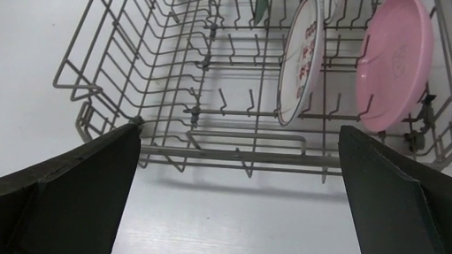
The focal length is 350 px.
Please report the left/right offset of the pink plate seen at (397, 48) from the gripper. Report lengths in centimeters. About 21.4 cm to the right, I think.
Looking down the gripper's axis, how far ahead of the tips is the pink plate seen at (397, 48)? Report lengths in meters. I'd say 0.284 m.
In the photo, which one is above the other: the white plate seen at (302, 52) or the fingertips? The white plate seen at (302, 52) appears above the fingertips in the photo.
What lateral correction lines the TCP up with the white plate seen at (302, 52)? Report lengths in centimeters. Close to 8.6 cm to the right.
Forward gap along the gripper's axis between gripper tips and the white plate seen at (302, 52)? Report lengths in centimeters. That'd be 31.9 cm.
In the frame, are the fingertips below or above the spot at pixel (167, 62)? In the frame, the fingertips are below the spot at pixel (167, 62).
